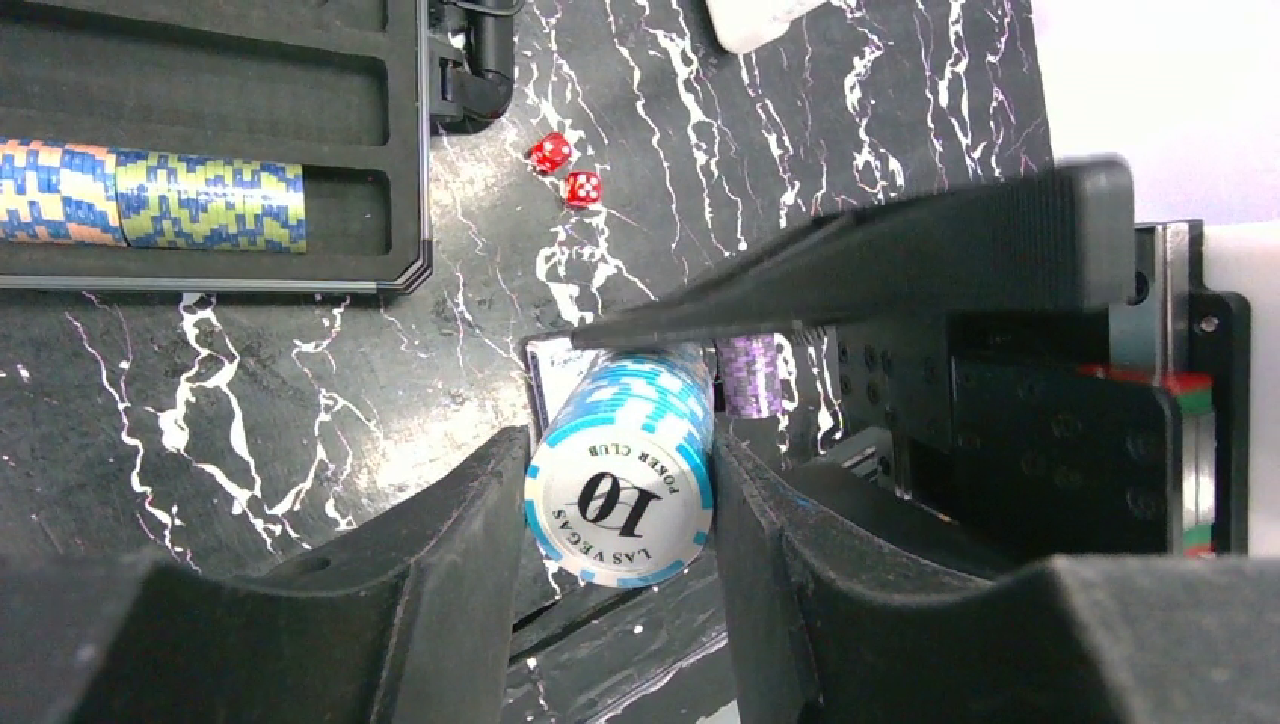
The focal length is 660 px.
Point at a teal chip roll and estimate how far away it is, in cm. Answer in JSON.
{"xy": [621, 459], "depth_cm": 13.1}
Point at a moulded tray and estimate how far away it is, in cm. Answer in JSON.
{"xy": [212, 92], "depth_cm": 29.2}
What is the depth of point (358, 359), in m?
0.358
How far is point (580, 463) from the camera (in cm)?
13.2
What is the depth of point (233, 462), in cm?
33.4
